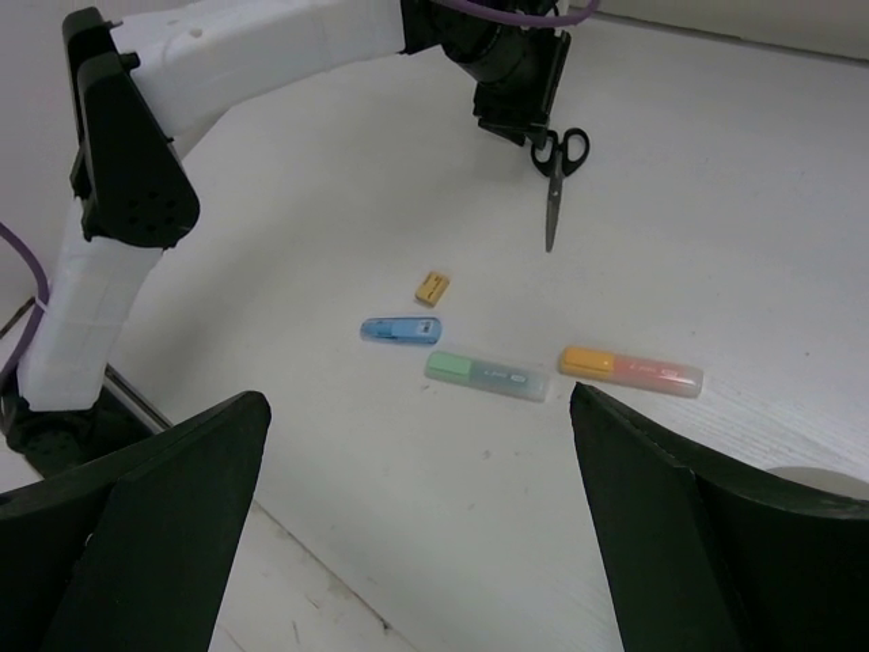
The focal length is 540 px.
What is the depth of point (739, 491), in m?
0.076
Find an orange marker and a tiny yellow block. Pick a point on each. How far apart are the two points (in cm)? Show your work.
Orange marker: pixel (584, 363), depth: about 47.0 cm
Tiny yellow block: pixel (436, 284), depth: about 55.3 cm
Offset across the image: about 15.0 cm
Depth offset = 55.3 - 47.0 = 8.3 cm
Total distance = sqrt(offset across the image^2 + depth offset^2) = sqrt(15.0^2 + 8.3^2) = 17.1 cm
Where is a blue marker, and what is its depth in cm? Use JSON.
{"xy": [387, 329], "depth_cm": 54.5}
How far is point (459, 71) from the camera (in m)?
0.696
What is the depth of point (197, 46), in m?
0.321
